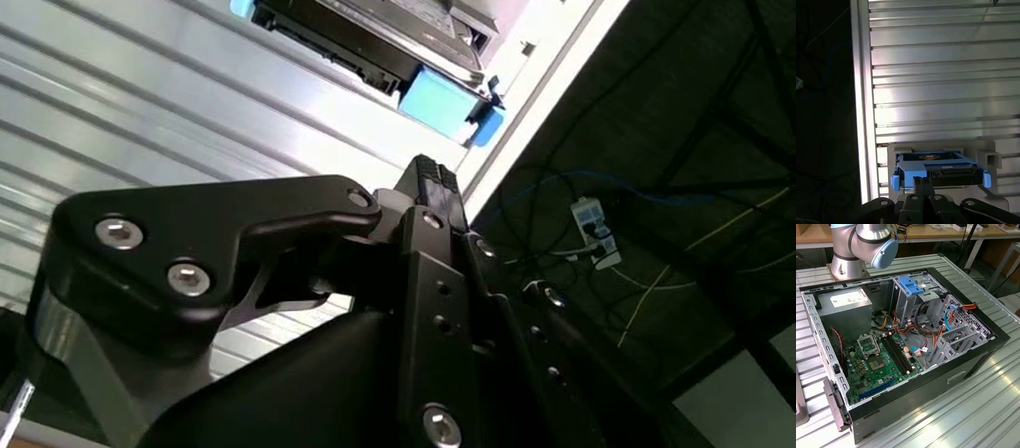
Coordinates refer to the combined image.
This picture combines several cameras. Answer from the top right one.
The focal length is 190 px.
- In three-dimensional space, how far apart are the surface at (886,188) and the pale grey block holder at (990,156) (metres)? Roughly is fine. Format: JSON
- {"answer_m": 0.21}
- Next: the disk at (939,168) or the surface at (922,139), which is closer to the camera? Format: JSON
- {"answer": "disk at (939,168)"}
- In terms of distance to the camera, which is greater: the surface at (798,149) or the surface at (886,188)? Format: JSON
- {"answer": "surface at (798,149)"}
- Now find how far the disk at (939,168) is from the surface at (798,149). In metres, please. Roughly is fine. Format: JSON
- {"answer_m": 1.20}
- How far back from the lens is the pale grey block holder at (990,156) (metres)? Roughly is fine. Format: JSON
- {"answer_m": 0.34}
- Find the depth of the surface at (845,71). In metres, please. Roughly is fine. Format: JSON
- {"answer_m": 1.20}
- If I drew a straight line from the surface at (875,203) to the surface at (968,194), how long would it be (metres)? Roughly is fine. Format: JSON
- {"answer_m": 0.21}
